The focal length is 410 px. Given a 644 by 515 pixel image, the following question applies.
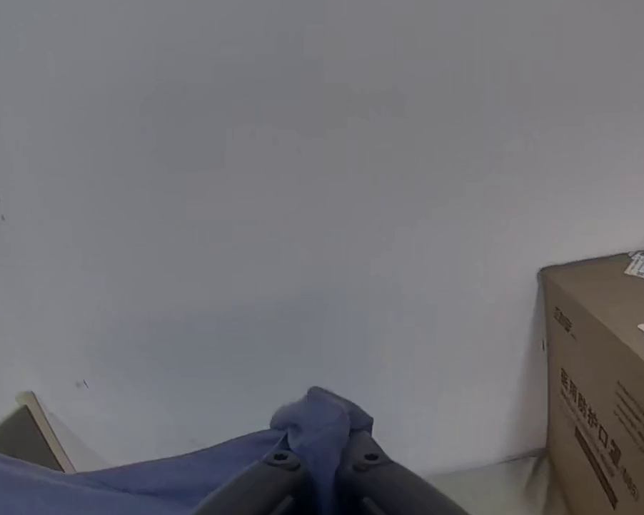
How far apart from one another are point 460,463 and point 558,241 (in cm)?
60.9

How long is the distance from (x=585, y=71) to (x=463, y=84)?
0.922 feet

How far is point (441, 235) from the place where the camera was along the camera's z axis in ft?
2.67

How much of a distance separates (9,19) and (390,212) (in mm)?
1223

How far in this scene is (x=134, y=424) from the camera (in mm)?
1050

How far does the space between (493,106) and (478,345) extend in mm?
516

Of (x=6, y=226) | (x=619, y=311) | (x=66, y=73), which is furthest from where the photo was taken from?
(x=6, y=226)

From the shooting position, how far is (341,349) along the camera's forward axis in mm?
902

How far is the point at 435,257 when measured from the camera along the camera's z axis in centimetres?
82.7

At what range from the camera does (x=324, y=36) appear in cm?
75.4

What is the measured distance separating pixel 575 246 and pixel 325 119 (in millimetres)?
600

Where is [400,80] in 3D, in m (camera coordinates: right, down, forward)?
(0.157, -0.355, 0.755)

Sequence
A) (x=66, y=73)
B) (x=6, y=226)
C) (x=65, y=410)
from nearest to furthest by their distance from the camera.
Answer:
(x=66, y=73) < (x=6, y=226) < (x=65, y=410)

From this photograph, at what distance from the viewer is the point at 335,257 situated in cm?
85.8

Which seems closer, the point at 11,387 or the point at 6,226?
the point at 6,226

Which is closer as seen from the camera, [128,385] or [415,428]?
[415,428]

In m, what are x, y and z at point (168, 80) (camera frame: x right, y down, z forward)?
(-0.343, -0.399, 0.817)

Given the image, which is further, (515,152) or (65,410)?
(65,410)

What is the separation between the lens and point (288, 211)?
0.85 metres

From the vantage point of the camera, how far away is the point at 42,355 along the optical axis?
105.2 centimetres

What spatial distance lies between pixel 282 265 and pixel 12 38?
1.04m

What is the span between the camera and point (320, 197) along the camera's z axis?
832 mm

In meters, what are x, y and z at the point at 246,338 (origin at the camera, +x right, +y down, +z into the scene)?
(-0.177, 0.190, 0.929)
